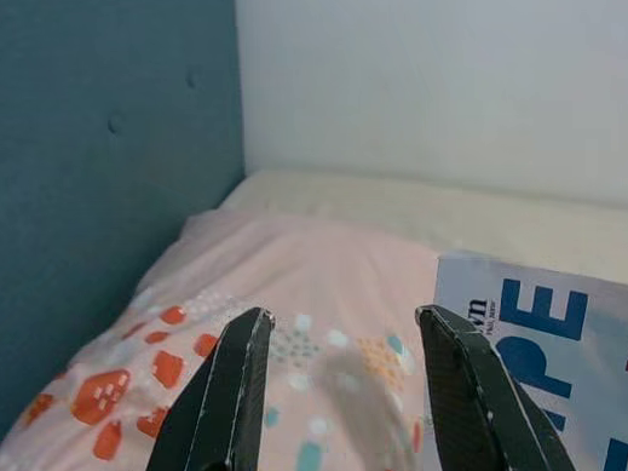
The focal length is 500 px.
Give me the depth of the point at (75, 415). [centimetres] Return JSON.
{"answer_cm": 36}

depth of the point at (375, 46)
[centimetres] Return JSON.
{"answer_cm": 90}

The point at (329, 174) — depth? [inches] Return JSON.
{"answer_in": 40}

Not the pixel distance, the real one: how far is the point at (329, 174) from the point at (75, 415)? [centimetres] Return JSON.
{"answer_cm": 75}

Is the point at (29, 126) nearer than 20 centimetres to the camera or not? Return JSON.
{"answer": false}

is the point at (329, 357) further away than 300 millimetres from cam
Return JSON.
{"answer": true}

